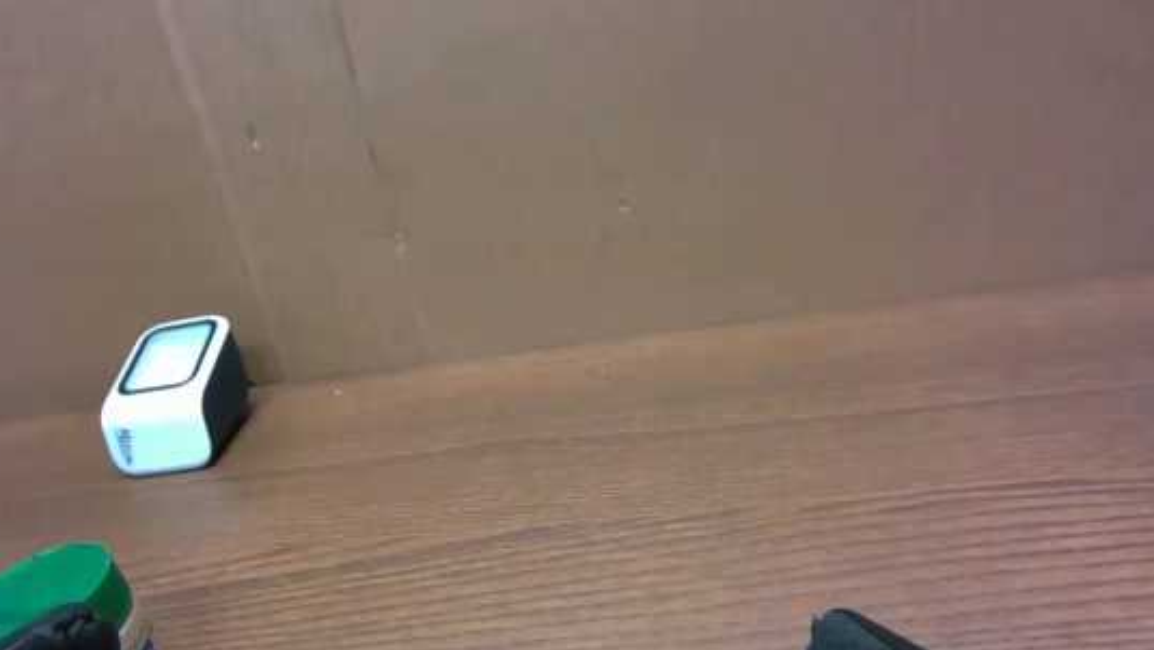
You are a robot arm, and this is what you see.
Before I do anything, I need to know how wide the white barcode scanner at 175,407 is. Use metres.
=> 0.115 m
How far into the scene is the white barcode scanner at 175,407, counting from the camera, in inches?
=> 21.3 in
